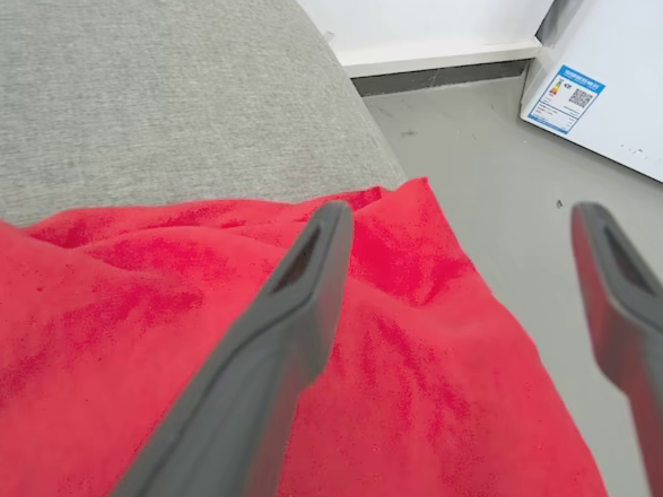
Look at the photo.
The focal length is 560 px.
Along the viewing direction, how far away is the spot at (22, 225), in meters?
~0.207 m
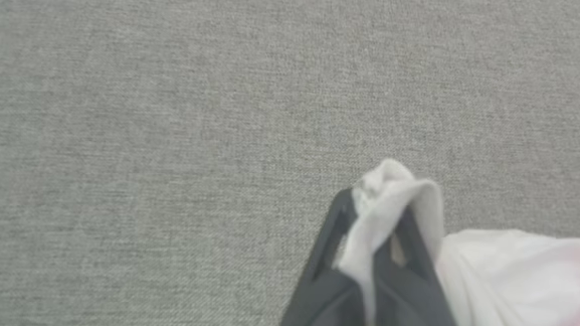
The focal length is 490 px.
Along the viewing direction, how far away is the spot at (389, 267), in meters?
~0.078 m
